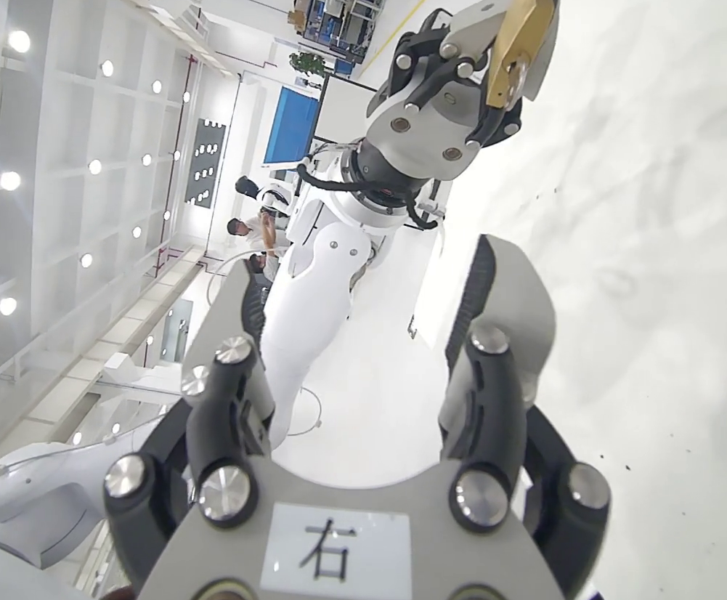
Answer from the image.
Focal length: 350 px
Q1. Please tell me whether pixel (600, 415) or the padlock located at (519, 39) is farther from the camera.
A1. Pixel (600, 415).

